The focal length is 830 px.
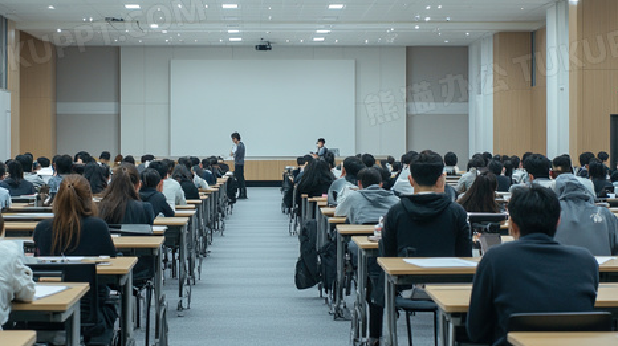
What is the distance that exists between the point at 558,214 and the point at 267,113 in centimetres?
2121

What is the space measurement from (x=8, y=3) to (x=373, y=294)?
48.1 feet

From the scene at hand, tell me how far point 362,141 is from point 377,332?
64.5 ft

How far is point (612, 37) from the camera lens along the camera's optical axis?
16265 millimetres

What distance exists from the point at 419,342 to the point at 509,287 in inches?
119

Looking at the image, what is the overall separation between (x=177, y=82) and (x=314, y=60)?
13.3ft

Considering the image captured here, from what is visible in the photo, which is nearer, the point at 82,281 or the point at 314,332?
the point at 82,281

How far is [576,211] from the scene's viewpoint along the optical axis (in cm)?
462

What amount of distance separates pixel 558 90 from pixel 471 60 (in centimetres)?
793

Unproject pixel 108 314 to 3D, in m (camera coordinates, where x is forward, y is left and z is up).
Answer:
(3.90, 0.95, -0.67)

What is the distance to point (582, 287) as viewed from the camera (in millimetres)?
2840

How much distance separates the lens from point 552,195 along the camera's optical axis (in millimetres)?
2980

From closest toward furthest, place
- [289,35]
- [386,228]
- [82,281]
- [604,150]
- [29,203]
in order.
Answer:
[82,281] < [386,228] < [29,203] < [604,150] < [289,35]

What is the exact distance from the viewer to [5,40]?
19429 mm

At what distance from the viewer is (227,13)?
1859 cm

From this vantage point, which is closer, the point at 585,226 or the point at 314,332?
the point at 585,226

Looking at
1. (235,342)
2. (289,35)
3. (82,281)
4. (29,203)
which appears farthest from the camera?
(289,35)

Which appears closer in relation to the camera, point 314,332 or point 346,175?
point 314,332

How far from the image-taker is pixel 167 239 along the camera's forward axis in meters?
7.00

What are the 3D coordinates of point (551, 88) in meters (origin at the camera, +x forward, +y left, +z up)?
(17.86, -5.09, 1.79)

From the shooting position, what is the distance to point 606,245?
4646mm

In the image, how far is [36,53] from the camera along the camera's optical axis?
23159 millimetres

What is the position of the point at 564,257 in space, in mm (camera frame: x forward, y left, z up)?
(2867, -862, -287)
